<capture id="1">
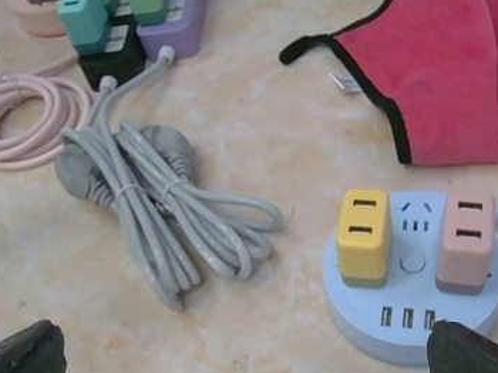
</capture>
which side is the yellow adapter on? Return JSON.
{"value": "right"}
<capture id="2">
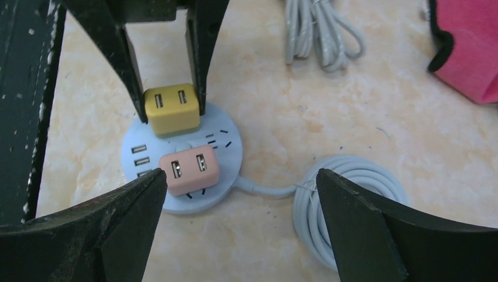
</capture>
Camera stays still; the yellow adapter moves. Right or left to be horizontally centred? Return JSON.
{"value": "right"}
